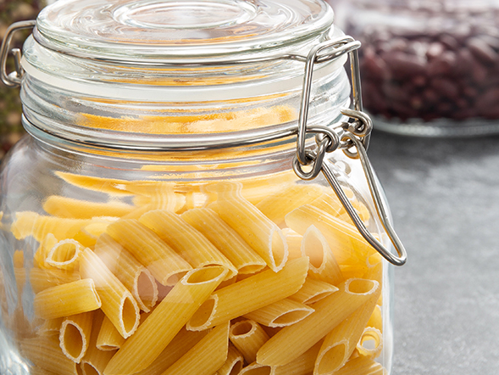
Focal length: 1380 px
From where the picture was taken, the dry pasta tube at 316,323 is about 0.40 m away.
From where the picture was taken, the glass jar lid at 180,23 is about 0.42 m away.
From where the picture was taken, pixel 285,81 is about 0.40 m away.
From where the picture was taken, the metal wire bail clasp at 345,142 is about 0.42 m away.
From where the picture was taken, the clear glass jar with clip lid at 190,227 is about 0.39 m away.
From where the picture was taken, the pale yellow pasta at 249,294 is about 0.39 m away.
